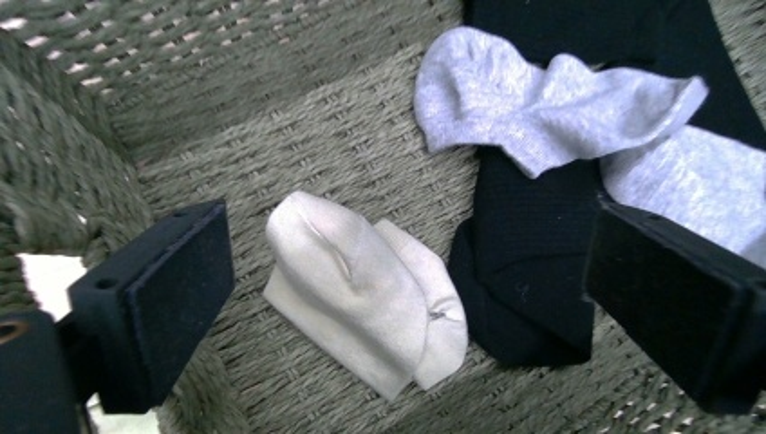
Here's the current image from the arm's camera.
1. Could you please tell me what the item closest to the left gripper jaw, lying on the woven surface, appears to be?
A folded cream sock.
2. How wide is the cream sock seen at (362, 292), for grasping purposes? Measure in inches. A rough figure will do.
Around 3 inches, I'd say.
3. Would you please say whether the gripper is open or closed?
The gripper is open, with its jaws held apart.
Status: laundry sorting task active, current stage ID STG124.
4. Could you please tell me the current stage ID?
The current stage ID is STG124.
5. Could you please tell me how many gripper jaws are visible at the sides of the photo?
Two jaws.
